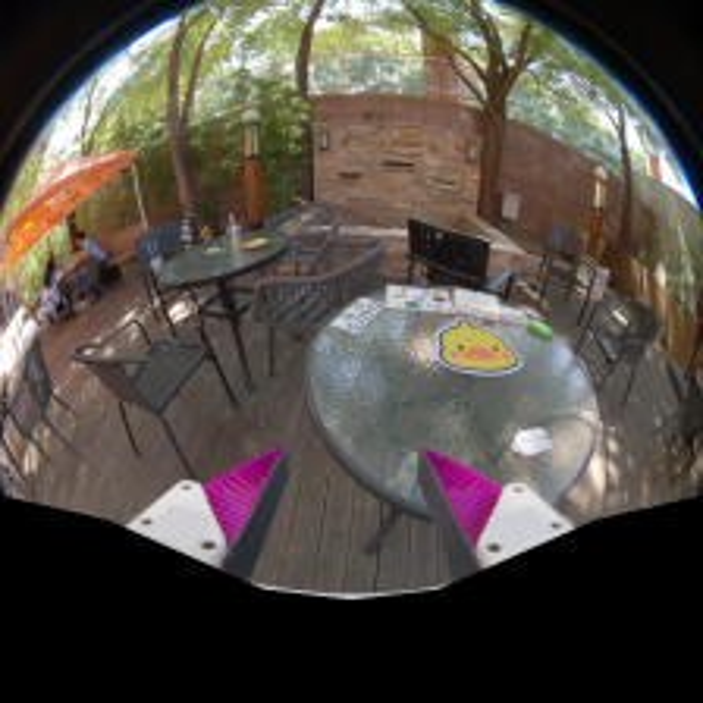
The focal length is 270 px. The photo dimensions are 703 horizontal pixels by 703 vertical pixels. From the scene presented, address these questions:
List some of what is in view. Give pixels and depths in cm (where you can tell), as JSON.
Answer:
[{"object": "round glass table", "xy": [393, 425]}, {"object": "black chair", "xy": [450, 252], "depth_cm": 122.8}, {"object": "brick wall", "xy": [393, 152], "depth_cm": 325.5}]

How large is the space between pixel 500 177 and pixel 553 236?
203.6 centimetres

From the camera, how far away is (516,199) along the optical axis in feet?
11.308

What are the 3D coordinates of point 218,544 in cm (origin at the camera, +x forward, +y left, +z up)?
(6.2, 4.3, -6.2)

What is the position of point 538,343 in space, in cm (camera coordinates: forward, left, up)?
(65.2, -53.2, 2.0)

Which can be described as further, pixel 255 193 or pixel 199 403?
pixel 255 193

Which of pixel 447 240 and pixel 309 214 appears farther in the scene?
pixel 309 214

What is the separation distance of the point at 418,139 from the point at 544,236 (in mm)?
2839

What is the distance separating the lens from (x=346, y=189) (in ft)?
12.246

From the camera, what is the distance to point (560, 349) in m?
0.629

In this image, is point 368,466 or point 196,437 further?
point 196,437

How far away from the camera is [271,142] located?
8.989ft

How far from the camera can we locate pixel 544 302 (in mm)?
2410

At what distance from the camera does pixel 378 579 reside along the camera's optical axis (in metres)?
0.702

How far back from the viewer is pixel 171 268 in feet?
3.788

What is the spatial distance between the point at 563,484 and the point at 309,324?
3.453 ft

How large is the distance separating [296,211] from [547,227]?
4.424 meters

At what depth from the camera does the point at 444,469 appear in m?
0.124
